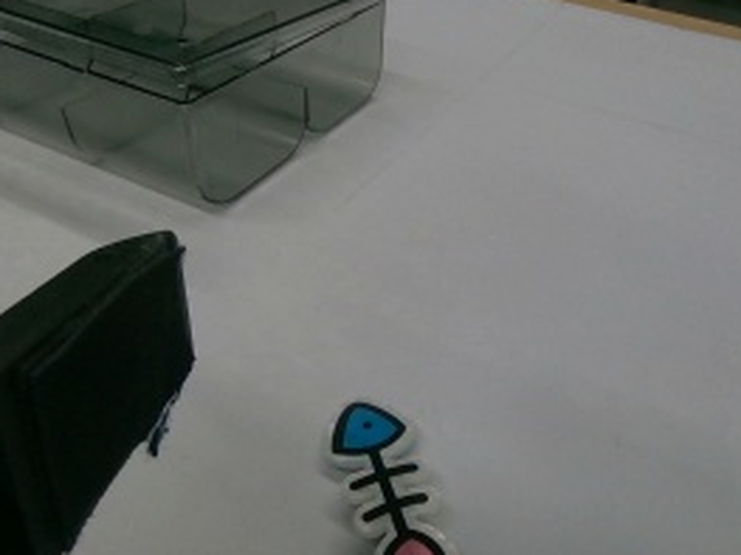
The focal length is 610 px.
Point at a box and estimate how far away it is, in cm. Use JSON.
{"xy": [153, 52], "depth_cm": 18.2}
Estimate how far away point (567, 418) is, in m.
0.16
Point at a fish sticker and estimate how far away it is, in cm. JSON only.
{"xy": [373, 438], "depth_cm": 14.3}
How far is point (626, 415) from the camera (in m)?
0.16
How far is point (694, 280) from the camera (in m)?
0.20
